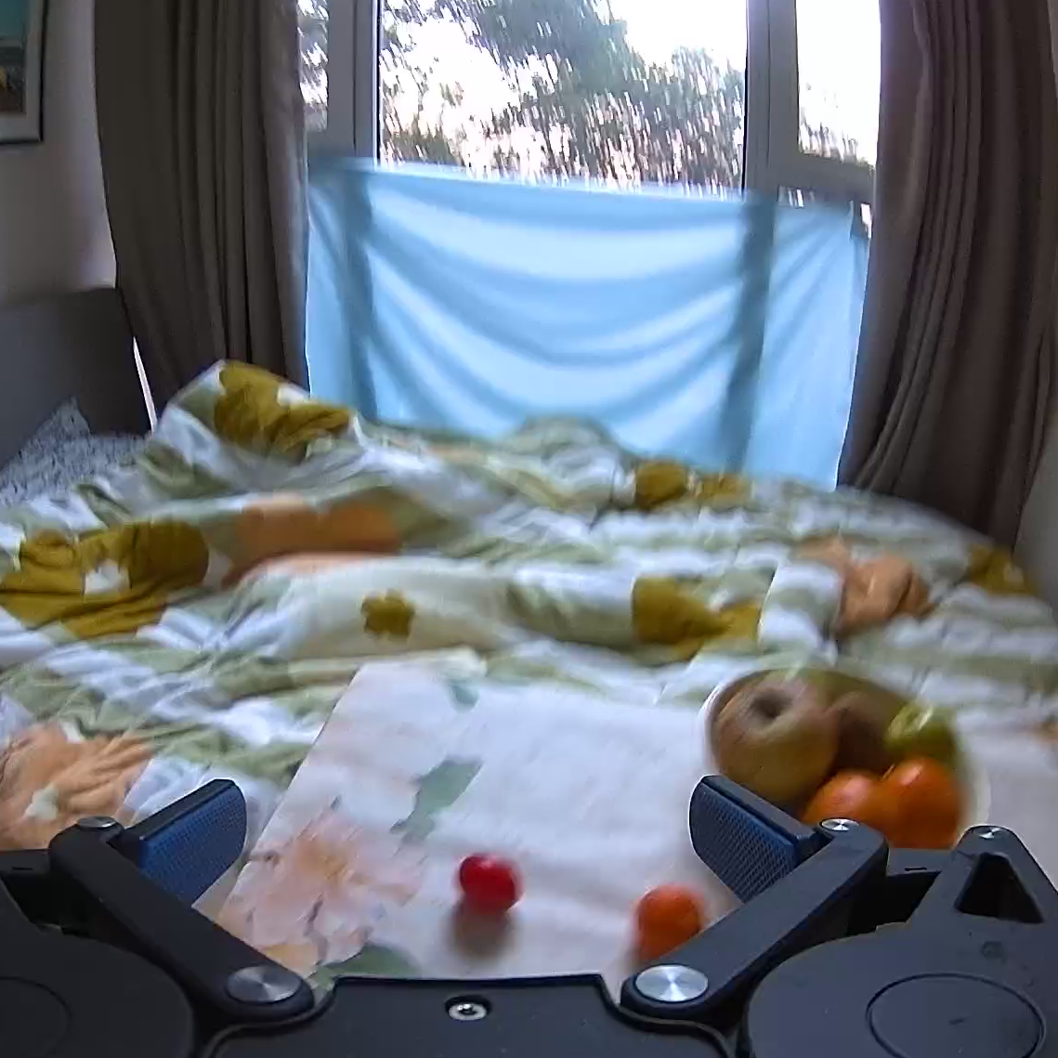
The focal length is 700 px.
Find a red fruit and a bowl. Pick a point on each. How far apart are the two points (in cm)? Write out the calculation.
Red fruit: pixel (489, 881), depth ≈ 30.4 cm
Bowl: pixel (835, 681), depth ≈ 42.0 cm
Offset across the image ≈ 25.1 cm
Depth offset = 42.0 − 30.4 = 11.6 cm
Straight-line distance = √(offset across the image² + depth offset²) = √(25.1² + 11.6²) = 27.7 cm
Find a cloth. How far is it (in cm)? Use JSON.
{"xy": [205, 202], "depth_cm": 117.1}
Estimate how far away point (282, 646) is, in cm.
76.3
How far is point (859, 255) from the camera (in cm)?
115.7
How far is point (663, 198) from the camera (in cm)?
121.2
